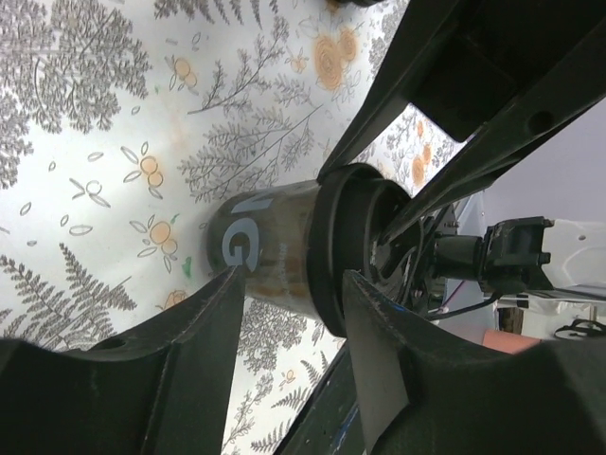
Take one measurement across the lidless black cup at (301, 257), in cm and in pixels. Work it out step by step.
Physical size ≈ 7.6 cm
Endpoints: (280, 306), (342, 168)
Size in pixels = √((342 − 280)² + (306 − 168)²) = 151 px
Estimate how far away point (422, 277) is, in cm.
49.4
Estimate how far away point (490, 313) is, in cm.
82.4
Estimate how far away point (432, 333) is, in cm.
8.2
